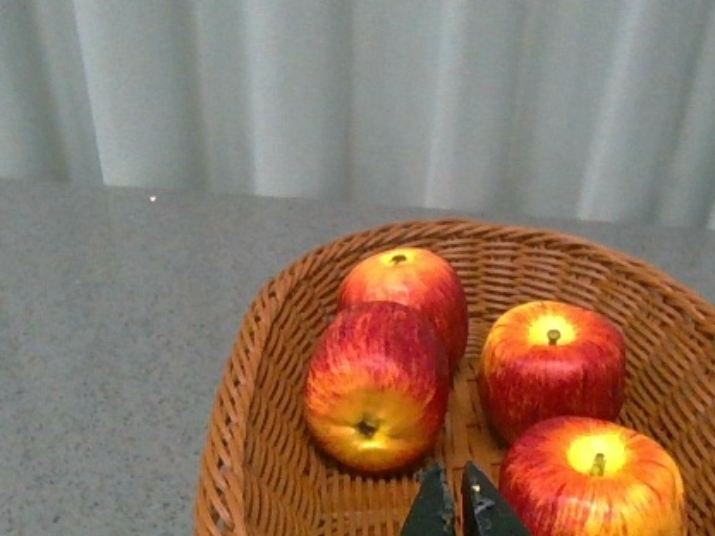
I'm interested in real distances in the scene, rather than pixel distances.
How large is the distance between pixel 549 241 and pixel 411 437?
0.596ft

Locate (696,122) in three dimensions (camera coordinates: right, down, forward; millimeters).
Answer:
(303, -129, 613)

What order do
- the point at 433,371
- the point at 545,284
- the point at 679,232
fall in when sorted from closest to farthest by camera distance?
the point at 433,371 → the point at 545,284 → the point at 679,232

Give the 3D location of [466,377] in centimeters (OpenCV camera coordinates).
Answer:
(6.2, 6.2, 38.3)

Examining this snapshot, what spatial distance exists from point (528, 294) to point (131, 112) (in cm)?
42.1

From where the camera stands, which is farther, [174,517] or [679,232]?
[679,232]

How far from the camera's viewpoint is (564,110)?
624mm

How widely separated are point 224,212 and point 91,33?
0.186 metres

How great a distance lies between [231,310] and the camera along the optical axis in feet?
1.529

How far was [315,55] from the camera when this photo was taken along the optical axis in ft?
2.036

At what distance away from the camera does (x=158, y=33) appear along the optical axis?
63.7cm

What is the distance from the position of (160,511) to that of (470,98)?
442 millimetres

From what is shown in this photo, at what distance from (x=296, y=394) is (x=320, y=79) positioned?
0.380 meters

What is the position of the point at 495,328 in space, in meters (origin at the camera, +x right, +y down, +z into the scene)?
(0.065, 0.029, 0.320)

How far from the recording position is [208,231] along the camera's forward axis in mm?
589

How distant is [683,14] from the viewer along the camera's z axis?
569mm

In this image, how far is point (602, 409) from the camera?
0.960ft

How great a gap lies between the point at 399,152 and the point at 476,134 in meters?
0.075

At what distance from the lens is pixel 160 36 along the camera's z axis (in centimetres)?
63.8

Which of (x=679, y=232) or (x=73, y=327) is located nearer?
(x=73, y=327)

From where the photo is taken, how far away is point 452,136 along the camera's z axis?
0.618m

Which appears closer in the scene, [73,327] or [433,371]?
[433,371]

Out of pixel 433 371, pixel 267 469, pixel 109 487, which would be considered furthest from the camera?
pixel 109 487
